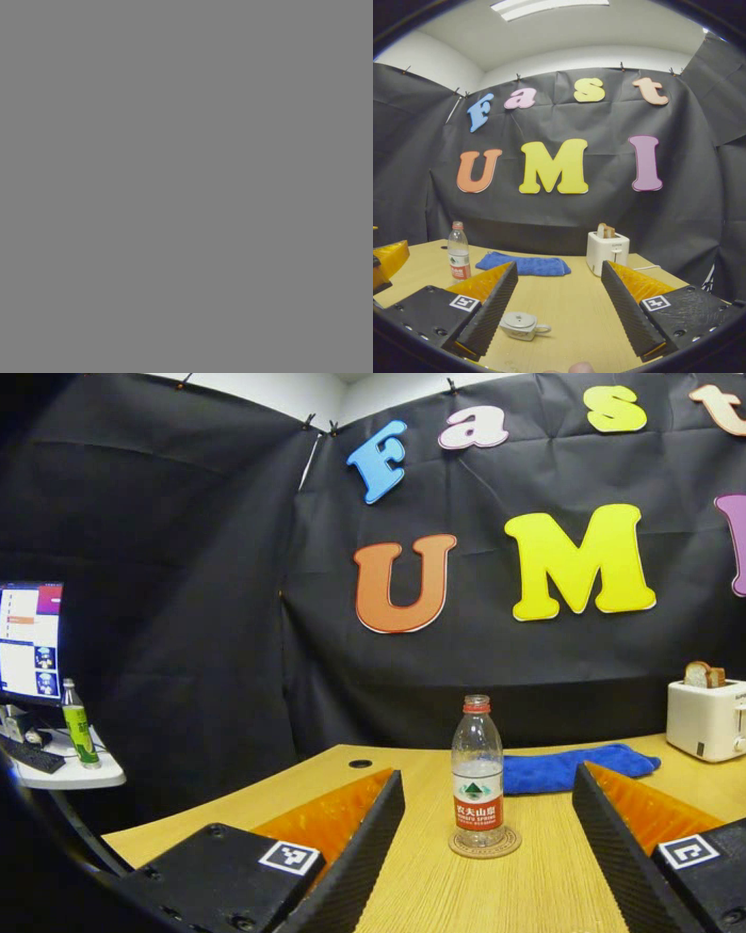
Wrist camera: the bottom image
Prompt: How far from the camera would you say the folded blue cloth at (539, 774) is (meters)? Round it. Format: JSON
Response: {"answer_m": 0.46}

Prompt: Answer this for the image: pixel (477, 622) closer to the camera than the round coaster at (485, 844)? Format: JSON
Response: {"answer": false}

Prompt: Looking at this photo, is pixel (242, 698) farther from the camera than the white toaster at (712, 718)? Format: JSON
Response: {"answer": true}

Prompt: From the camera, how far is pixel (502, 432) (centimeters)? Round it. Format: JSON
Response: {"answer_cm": 75}

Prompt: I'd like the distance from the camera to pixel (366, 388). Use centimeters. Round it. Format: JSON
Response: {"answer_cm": 120}

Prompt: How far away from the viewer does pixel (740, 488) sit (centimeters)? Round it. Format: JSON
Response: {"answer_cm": 38}

